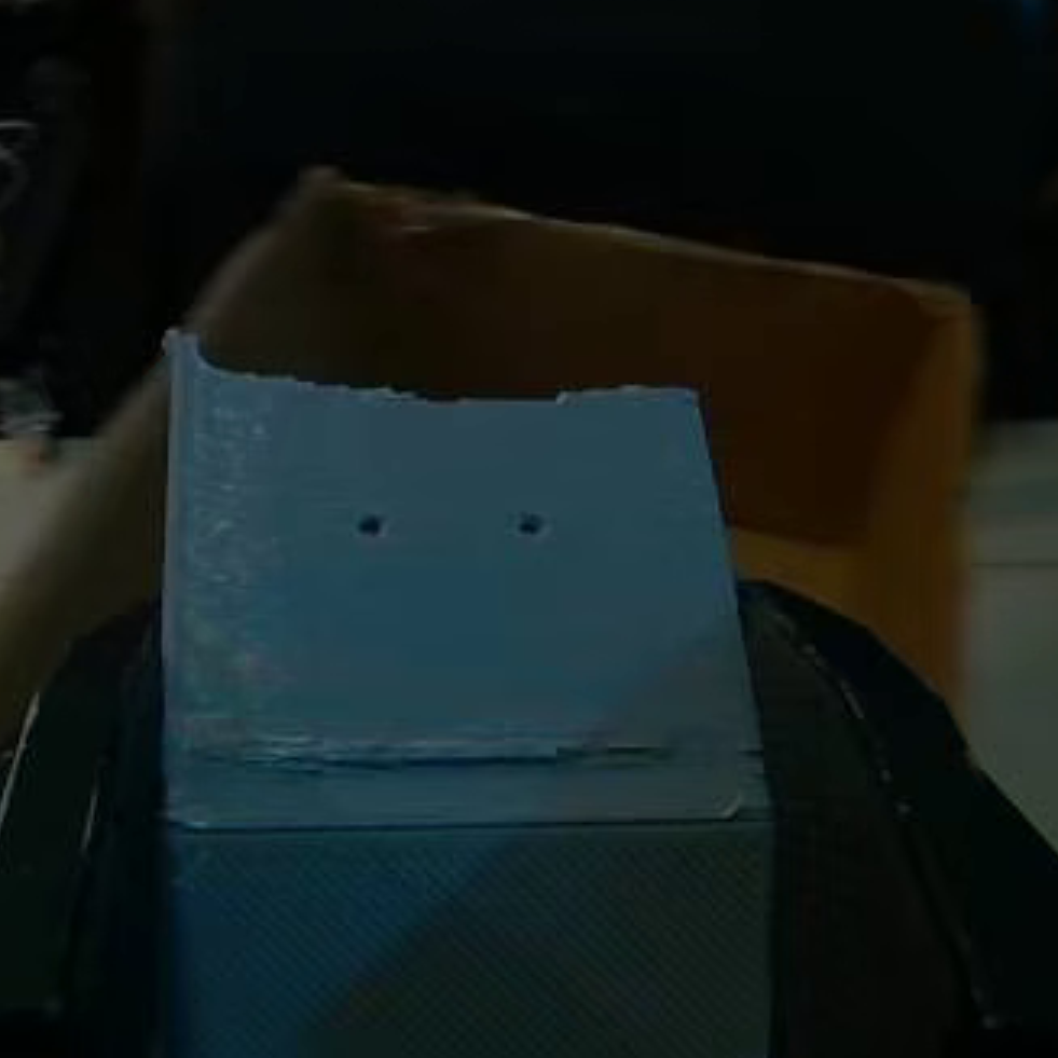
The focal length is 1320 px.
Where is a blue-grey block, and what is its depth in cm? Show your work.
Position in the image: (467, 829)
Opposite edges: (169, 787), (761, 787)
Size in pixels = 761 - 169 = 592 px
Real size ≈ 3.8 cm
Distance from the camera = focal length · real size / size in pixels = 1320 · 3.8 / 592 = 8.5 cm
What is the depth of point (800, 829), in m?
0.087
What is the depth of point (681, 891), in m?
0.086
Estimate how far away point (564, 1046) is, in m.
0.088
